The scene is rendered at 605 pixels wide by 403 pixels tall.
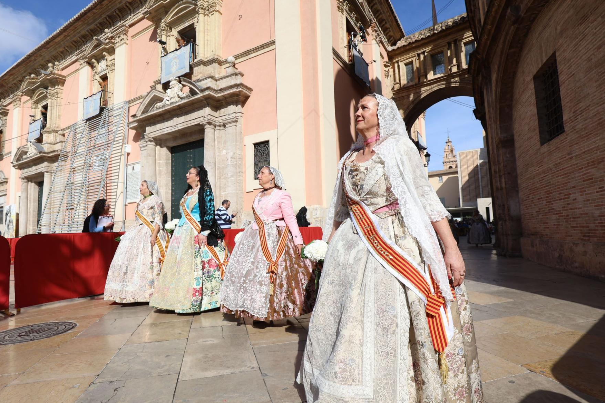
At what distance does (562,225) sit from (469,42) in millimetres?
13479

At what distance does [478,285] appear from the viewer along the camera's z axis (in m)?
5.71

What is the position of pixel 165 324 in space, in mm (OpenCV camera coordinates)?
(-1600, 1426, 3894)

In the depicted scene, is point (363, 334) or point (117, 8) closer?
point (363, 334)

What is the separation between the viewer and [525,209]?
9.40 metres

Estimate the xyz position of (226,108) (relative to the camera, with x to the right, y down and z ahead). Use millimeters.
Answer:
(-2459, -3028, 10978)

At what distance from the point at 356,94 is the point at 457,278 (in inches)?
492

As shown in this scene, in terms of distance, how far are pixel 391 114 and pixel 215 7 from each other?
39.4ft

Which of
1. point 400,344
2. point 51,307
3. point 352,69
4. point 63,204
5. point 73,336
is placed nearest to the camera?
point 400,344

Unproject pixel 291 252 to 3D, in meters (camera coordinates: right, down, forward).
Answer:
(-0.13, 0.57, 3.79)

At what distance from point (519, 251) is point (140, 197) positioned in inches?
499

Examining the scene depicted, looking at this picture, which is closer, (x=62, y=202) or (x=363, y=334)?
(x=363, y=334)

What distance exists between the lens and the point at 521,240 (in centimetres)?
945

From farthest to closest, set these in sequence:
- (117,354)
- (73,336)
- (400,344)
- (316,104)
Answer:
1. (316,104)
2. (73,336)
3. (117,354)
4. (400,344)

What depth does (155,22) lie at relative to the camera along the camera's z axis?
13162 millimetres

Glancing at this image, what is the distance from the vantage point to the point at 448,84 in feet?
57.2

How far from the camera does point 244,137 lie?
423 inches

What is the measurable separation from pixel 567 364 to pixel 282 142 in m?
8.40

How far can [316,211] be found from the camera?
369 inches

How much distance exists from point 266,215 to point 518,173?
8.95 m

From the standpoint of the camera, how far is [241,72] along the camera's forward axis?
10954 mm

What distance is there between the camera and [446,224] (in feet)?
6.01

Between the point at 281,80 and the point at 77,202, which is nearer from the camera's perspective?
the point at 281,80
